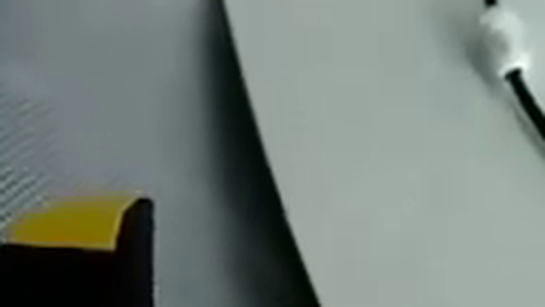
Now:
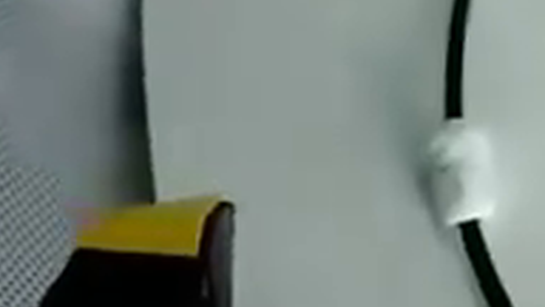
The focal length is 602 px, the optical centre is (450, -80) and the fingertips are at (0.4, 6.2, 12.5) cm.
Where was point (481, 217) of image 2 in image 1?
[521, 67]
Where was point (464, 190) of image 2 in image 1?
[507, 49]
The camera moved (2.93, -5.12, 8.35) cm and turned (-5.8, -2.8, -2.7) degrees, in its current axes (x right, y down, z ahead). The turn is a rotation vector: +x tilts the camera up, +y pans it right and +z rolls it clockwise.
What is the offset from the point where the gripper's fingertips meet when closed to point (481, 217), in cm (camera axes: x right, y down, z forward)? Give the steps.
In image 1: (521, 67)
Lens distortion: too large to triangulate
Depth ≈ 16.2 cm
Right of the camera ≈ 0.9 cm
Down from the camera ≈ 8.8 cm
Offset = (right, down, depth) - fingertips = (0.9, 8.8, 16.2) - (0.4, 6.2, 12.5) = (0.5, 2.6, 3.7) cm
Between the fingers? no
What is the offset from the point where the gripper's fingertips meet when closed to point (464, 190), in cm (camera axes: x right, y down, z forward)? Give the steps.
In image 1: (507, 49)
Lens distortion: too large to triangulate
Depth ≈ 16.5 cm
Right of the camera ≈ 0.4 cm
Down from the camera ≈ 8.0 cm
Offset = (right, down, depth) - fingertips = (0.4, 8.0, 16.5) - (0.4, 6.2, 12.5) = (0.0, 1.8, 4.0) cm
Between the fingers? no
